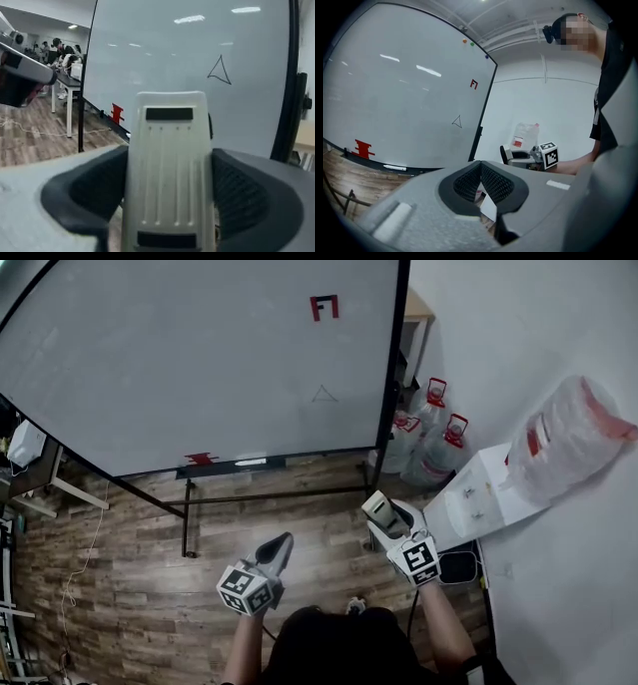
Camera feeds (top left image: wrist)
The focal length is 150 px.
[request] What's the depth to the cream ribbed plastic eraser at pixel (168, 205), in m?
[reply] 0.09 m
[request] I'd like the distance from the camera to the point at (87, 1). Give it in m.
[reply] 3.63 m
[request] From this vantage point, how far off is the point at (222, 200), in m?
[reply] 0.08 m
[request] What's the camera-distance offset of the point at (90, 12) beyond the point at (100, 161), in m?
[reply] 3.82 m
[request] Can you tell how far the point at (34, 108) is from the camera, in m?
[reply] 2.98 m
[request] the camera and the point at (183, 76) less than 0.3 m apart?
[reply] no
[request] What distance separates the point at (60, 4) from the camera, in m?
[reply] 3.23 m
